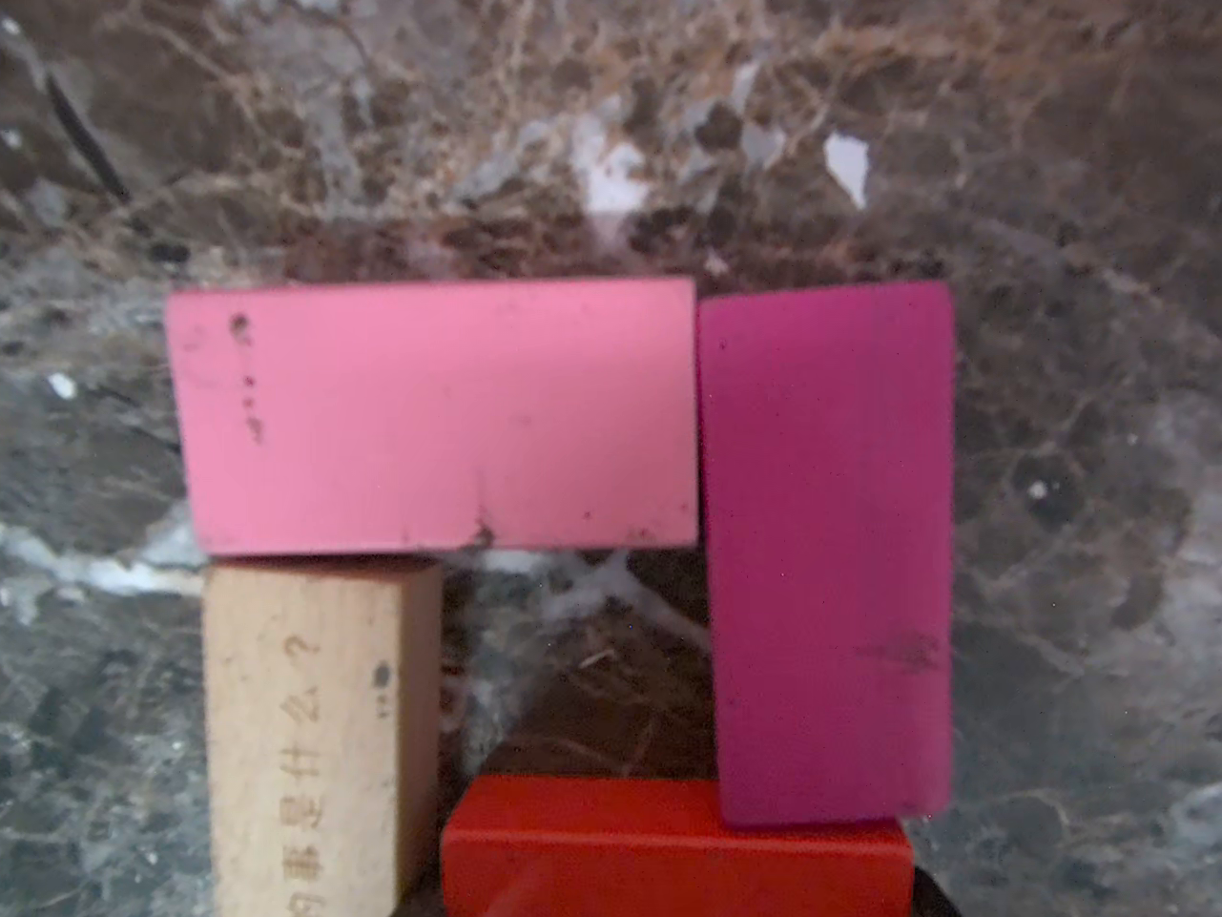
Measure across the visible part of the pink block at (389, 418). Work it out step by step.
True span ≈ 6.0 cm
Edges: (181, 423), (695, 411)
Span in pixels = √((695 - 181)² + (423 - 411)²) = 514 px
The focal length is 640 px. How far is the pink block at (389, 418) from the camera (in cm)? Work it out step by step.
Depth = focal length × true span / span in pixels = 640 × 6.0 / 514 = 7.5 cm
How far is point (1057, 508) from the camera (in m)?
0.089
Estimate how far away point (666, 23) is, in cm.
8.0
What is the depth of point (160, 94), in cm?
8.3
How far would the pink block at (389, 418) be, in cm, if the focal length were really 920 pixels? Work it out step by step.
Depth = focal length × true span / span in pixels = 920 × 6.0 / 514 = 10.7 cm
